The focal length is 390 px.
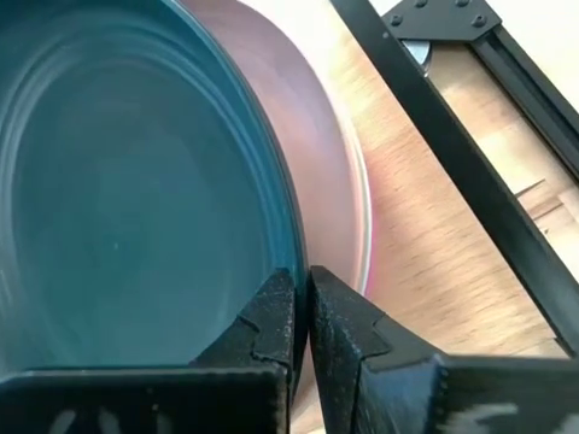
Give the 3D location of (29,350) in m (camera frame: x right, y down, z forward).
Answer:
(-0.120, 0.061, 0.171)

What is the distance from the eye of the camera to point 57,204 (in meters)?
0.173

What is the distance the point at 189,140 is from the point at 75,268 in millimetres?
85

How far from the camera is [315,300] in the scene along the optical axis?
0.087 metres

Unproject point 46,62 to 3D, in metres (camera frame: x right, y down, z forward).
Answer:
(-0.104, -0.066, 0.159)

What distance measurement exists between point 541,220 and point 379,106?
0.173 metres

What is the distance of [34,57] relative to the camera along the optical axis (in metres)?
0.158

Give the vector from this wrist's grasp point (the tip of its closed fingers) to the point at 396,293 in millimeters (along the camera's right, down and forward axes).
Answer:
(40, 12, 51)

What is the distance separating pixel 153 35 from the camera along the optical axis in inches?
5.27

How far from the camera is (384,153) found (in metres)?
0.168

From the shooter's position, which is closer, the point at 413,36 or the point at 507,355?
the point at 507,355

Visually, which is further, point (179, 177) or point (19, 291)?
point (19, 291)

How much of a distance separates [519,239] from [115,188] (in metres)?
0.149

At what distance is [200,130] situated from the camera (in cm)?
13.6

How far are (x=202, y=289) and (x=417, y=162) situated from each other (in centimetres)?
9.9

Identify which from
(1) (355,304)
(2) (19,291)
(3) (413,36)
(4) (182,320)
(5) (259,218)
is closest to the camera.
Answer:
(1) (355,304)

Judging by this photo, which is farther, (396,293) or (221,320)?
(396,293)

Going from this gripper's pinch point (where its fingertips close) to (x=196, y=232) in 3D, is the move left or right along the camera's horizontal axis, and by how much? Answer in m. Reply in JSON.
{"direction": "left", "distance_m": 0.038}

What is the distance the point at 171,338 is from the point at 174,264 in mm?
29

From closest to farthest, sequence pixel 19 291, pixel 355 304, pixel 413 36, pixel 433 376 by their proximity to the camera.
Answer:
pixel 433 376
pixel 355 304
pixel 19 291
pixel 413 36

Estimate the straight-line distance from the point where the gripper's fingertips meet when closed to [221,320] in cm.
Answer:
4.4

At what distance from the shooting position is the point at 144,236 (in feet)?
0.505

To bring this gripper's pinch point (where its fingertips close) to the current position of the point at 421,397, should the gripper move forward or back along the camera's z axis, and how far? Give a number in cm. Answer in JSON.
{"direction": "back", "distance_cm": 6.5}

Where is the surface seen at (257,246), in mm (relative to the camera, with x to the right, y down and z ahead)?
(-11, 10, 128)

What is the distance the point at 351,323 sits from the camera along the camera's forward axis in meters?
0.072

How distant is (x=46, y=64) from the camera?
0.523 ft

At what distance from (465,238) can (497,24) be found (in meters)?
0.210
